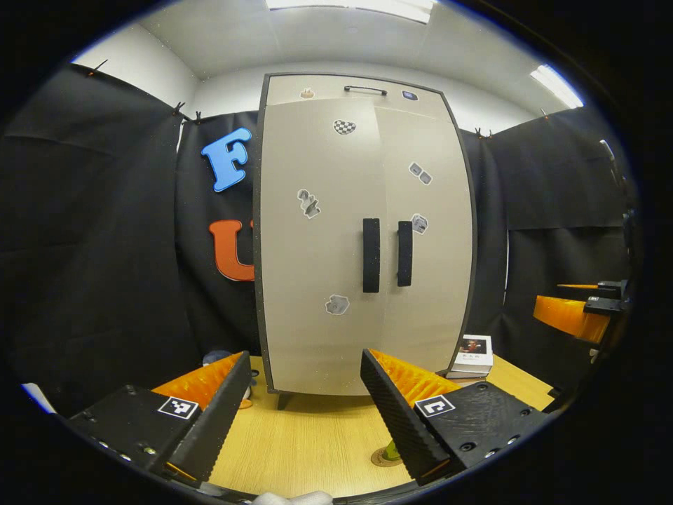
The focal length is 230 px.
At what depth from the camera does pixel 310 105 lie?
0.390 metres

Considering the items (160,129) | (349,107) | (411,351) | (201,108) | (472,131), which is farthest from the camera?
(472,131)

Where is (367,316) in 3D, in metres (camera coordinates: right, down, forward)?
(0.064, 0.143, 0.424)

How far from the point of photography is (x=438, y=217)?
441 millimetres

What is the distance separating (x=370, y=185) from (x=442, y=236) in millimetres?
197

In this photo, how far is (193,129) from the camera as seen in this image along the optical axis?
2.603ft

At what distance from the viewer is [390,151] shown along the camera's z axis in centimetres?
41.5

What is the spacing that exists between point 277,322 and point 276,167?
357mm

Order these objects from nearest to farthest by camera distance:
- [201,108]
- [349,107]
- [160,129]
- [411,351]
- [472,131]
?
[349,107] → [411,351] → [160,129] → [201,108] → [472,131]

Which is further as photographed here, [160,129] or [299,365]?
[160,129]

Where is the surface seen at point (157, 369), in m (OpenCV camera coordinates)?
(-0.701, 0.549, 0.565)

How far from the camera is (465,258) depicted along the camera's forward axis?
1.520 feet

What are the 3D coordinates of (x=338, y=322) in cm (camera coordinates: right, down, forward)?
(0.8, 15.6, 42.5)

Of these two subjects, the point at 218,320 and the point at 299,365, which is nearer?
the point at 299,365

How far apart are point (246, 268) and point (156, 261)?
396 mm

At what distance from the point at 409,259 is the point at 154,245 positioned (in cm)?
86.8

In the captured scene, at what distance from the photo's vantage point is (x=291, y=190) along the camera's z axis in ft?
1.336

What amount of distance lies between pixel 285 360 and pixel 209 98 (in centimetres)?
149.9

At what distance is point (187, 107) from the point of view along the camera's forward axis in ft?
2.386

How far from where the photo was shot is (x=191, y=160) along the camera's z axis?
2.652 feet

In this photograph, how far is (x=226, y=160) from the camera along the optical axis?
862mm

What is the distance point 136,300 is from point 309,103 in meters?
0.890

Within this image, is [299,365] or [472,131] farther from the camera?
[472,131]
